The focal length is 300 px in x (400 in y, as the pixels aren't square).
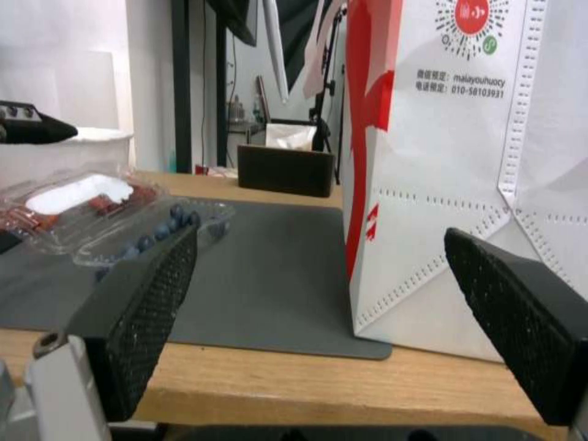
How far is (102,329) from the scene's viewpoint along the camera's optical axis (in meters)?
0.068

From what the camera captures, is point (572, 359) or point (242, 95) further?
point (242, 95)

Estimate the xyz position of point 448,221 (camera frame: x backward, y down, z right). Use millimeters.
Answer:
(-194, -1, 102)

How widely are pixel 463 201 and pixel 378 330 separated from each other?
3.50 inches

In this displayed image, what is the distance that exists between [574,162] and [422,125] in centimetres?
8.9

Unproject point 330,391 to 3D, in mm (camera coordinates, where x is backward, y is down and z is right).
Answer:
(-177, 76, 22)

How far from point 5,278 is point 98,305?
0.304 meters

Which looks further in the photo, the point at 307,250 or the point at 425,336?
the point at 307,250

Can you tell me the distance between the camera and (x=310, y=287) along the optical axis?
30.6cm

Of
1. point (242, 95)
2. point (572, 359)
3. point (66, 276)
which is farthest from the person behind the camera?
point (242, 95)

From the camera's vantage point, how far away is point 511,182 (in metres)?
0.183

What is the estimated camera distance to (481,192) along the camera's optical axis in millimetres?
187

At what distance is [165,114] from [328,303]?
91.7 centimetres

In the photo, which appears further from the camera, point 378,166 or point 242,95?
point 242,95

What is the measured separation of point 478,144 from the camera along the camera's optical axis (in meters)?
0.184

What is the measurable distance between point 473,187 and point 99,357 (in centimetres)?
20.5

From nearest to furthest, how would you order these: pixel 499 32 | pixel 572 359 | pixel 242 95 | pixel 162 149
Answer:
pixel 572 359
pixel 499 32
pixel 162 149
pixel 242 95

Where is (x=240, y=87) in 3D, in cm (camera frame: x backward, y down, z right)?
(-259.1, -89.3, -46.9)

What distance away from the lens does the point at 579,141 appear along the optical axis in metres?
0.173

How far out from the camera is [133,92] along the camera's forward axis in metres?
0.813

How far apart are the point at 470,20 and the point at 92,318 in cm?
21.8

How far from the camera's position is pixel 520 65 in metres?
0.174

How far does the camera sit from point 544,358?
0.243 ft
